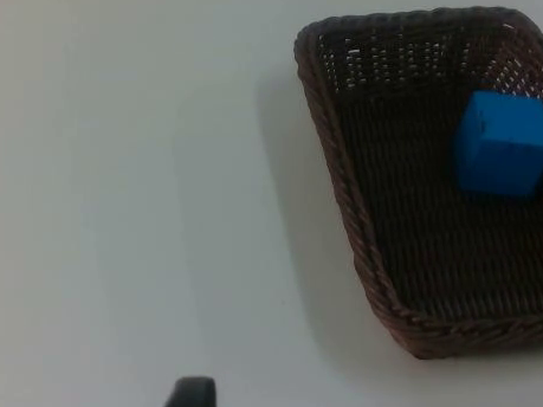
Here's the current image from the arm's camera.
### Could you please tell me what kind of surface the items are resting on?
They are resting on a plain, smooth, whitish surface.

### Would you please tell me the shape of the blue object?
A cube-like block

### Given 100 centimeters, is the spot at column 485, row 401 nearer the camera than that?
yes

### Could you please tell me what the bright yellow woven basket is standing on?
The woven basket is actually dark brown rather than bright yellow, and it stands on a pale surface.

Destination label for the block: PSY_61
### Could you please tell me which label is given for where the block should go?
PSY_61

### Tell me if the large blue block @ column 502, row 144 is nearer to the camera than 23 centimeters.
no

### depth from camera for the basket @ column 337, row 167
46.2 centimeters

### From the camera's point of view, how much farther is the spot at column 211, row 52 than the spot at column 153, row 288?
17.8 centimeters

